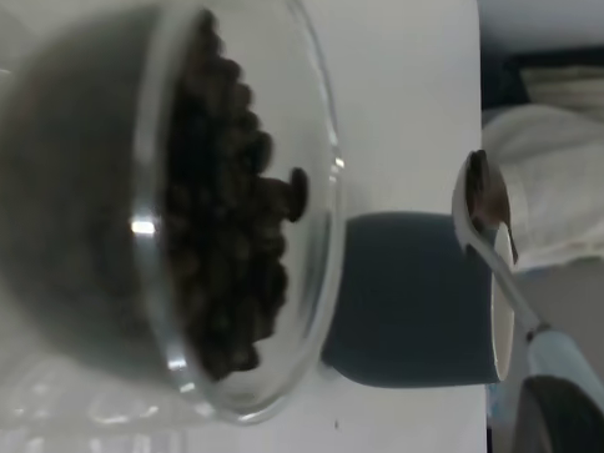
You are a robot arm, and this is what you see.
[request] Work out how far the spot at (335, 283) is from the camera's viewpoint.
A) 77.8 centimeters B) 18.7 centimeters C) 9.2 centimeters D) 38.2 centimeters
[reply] B
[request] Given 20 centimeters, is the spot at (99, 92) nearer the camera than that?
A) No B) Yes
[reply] B
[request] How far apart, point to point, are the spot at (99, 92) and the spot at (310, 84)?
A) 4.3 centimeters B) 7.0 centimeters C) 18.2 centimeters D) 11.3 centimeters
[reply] B
